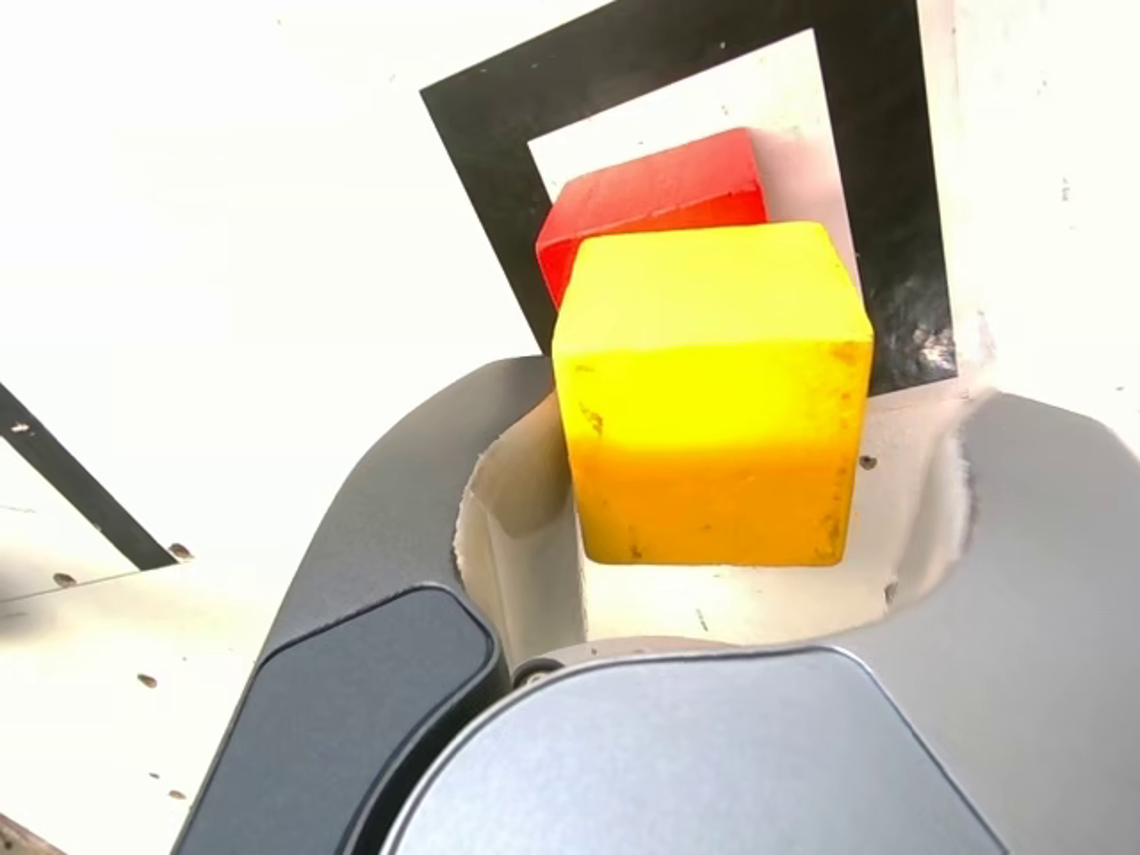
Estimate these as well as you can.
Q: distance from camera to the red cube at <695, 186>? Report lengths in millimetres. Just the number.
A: 123
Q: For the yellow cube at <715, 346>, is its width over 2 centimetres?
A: Yes
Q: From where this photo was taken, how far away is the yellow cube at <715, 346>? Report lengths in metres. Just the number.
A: 0.085
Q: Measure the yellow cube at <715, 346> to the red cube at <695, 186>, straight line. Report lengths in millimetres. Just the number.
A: 51
